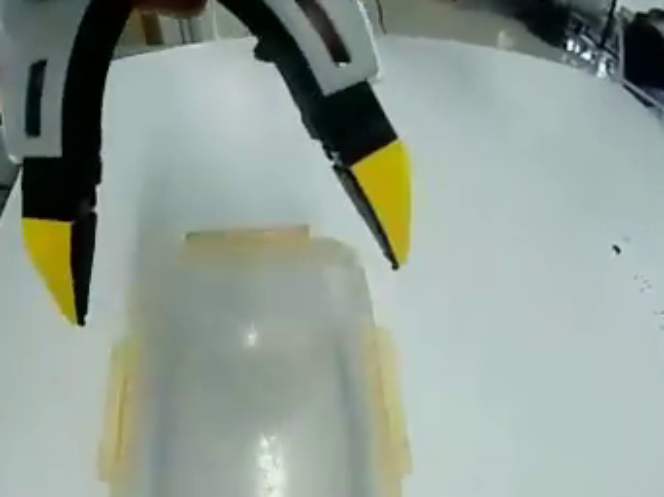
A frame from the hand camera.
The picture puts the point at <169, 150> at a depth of 37 cm.
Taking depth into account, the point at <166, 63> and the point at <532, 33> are 459 cm apart.
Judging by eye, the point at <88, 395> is 20 cm from the camera.
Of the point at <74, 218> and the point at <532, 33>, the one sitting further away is the point at <532, 33>.
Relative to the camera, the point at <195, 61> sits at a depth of 52 cm.
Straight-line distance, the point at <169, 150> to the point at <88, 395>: 25 cm.
